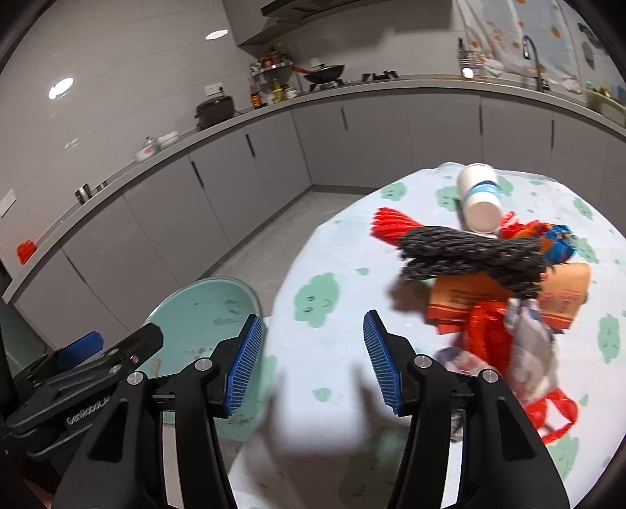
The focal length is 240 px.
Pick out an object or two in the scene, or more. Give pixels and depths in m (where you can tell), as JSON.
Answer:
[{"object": "red foam net", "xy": [391, 227]}, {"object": "black foam net", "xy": [473, 251]}, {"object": "white cup", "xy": [479, 196], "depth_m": 0.235}, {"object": "orange carton", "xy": [505, 294]}, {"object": "tablecloth", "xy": [333, 274], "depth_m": 0.259}]

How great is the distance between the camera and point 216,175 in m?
1.20

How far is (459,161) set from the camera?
107.5cm

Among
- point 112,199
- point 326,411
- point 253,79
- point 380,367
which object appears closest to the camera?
point 380,367

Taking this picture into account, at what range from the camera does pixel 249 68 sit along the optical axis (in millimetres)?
1643

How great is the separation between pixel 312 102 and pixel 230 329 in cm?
150.7

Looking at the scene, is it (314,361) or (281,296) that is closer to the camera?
(314,361)

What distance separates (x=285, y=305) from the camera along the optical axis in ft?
0.79

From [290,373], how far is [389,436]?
0.303ft

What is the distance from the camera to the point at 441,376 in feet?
0.21

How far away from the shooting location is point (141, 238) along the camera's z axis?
944 mm

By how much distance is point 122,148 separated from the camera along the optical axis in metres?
1.10

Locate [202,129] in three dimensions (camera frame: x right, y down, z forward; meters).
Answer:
(-0.752, -0.900, 1.403)

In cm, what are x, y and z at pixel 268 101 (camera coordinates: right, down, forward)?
(-32.9, -124.0, 162.6)

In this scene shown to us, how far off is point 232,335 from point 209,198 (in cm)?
102.0

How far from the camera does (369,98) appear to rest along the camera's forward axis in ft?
3.75

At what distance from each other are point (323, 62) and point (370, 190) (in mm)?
1221

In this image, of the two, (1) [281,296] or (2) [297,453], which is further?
(1) [281,296]
